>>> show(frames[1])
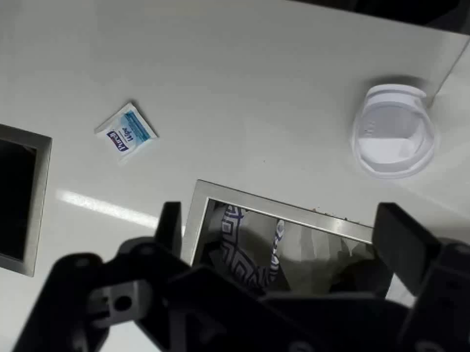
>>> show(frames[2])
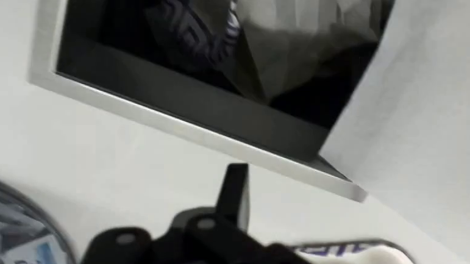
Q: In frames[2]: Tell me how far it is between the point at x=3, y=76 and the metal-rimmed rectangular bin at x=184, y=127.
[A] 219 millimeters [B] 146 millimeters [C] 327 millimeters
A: B
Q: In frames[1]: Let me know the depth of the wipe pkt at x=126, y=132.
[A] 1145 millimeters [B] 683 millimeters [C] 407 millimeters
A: C
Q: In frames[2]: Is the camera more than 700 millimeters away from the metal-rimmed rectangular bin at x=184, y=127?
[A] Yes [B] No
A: B
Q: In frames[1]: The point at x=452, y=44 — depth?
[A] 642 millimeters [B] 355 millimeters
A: B
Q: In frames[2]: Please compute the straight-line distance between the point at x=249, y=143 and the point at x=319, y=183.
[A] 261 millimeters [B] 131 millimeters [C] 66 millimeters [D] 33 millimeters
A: C
